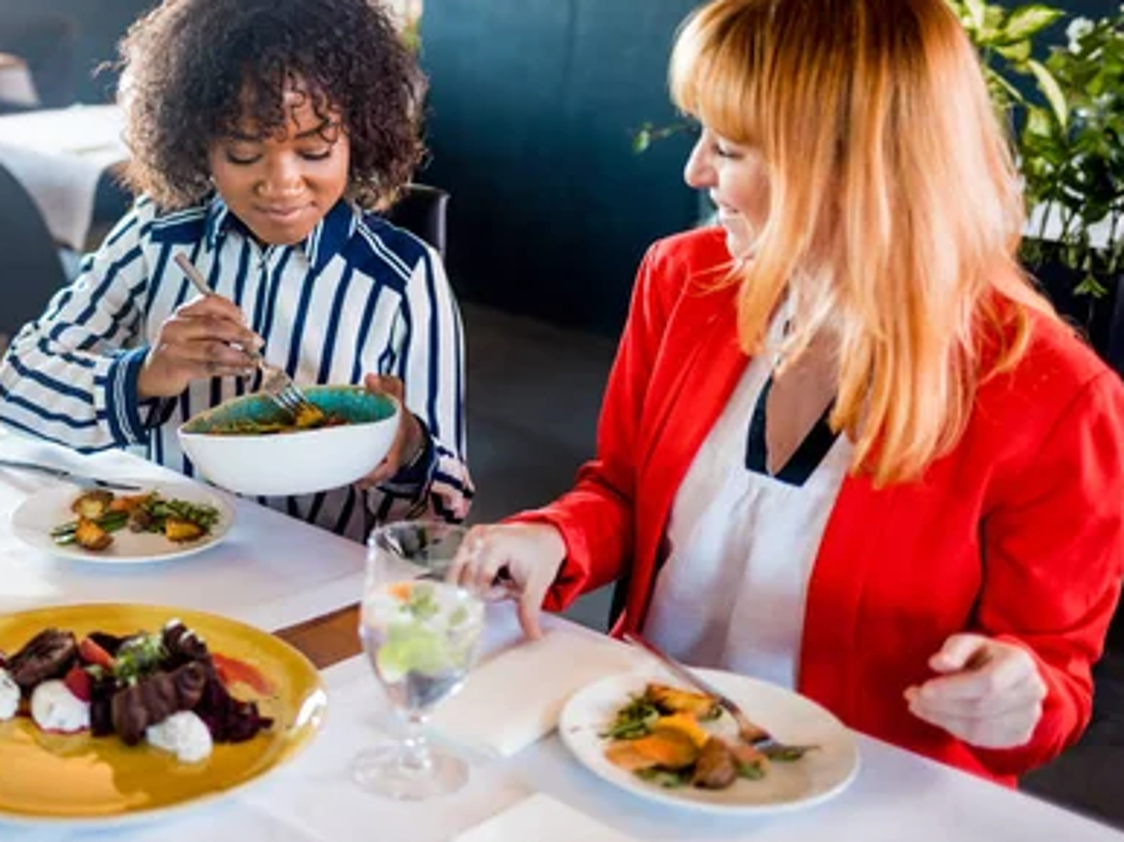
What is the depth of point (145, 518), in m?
1.40
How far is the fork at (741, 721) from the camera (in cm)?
102.9
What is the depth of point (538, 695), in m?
1.08
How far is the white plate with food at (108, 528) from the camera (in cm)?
139.1
